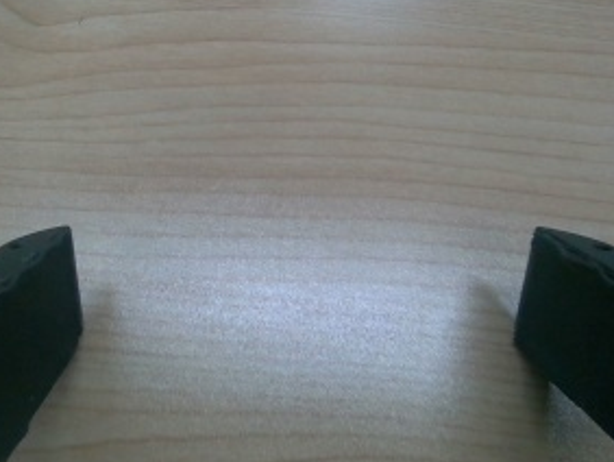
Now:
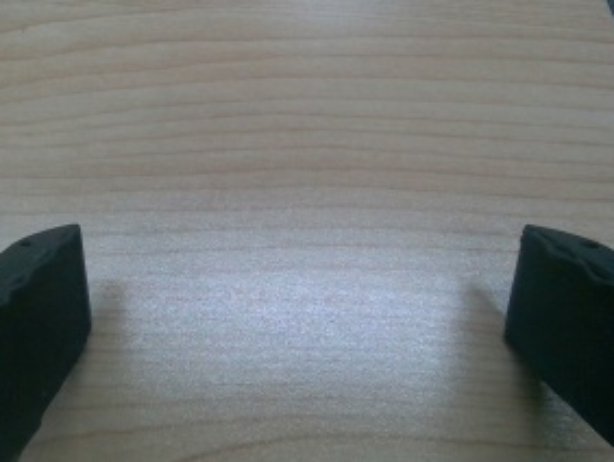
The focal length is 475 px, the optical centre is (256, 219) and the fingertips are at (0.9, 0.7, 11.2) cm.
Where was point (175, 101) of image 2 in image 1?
[232, 102]
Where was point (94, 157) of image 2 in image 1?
[150, 156]
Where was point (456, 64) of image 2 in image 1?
[521, 78]
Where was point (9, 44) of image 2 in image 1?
[65, 36]
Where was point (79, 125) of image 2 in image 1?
[135, 121]
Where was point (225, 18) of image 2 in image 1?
[284, 19]
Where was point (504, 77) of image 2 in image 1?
[571, 94]
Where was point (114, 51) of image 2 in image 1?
[170, 47]
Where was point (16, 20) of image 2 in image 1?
[72, 12]
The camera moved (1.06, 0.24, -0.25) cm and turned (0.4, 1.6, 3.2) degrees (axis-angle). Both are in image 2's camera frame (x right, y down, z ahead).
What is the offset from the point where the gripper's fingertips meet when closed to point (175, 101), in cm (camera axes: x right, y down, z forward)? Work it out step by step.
In image 1: (232, 102)
Lens distortion: small
With the camera's turn undone = (232, 102) rotated by (-0.4, -1.6, -3.2) degrees = (212, 107)
Shift in x = 212 − 175 = 37 px
Pixels from centre = 212 − 256 = -44 px
Depth = (focal length × move right − pixels from centre × move ahead) ÷ shift = (475 × 1.06 − (-44) × (-0.25)) ÷ 37 = (503.5 − 11) ÷ 37 = 492.5 ÷ 37 = 13.3 cm
Right of the camera = (x − centre x) × depth ÷ focal length = (175 − 256) × 13.3 ÷ 475 = -2.3 cm
Down from the camera = (y − centre y) × depth ÷ focal length = (101 − 219) × 13.3 ÷ 475 = -3.3 cm
Offset = (right, down, depth) − fingertips = (-2.3, -3.3, 13.3) − (0.9, 0.7, 11.2) = (-3.2, -4.0, 2.1) cm
Between the fingers? no
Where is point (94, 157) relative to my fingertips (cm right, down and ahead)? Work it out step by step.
In image 1: (150, 156)
Lens distortion: small
With the camera's turn undone = (150, 156) rotated by (-0.4, -1.6, -3.2) degrees = (133, 165)
Shift in x = 133 − 94 = 39 px
Pixels from centre = 133 − 256 = -123 px
Depth = (focal length × move right − pixels from centre × move ahead) ÷ shift = (475 × 1.06 − (-123) × (-0.25)) ÷ 39 = (503.5 − 30.75) ÷ 39 = 472.75 ÷ 39 = 12.1 cm
Right of the camera = (x − centre x) × depth ÷ focal length = (94 − 256) × 12.1 ÷ 475 = -4.1 cm
Down from the camera = (y − centre y) × depth ÷ focal length = (157 − 219) × 12.1 ÷ 475 = -1.6 cm
Offset = (right, down, depth) − fingertips = (-4.1, -1.6, 12.1) − (0.9, 0.7, 11.2) = (-5.0, -2.3, 0.9) cm
Between the fingers? no
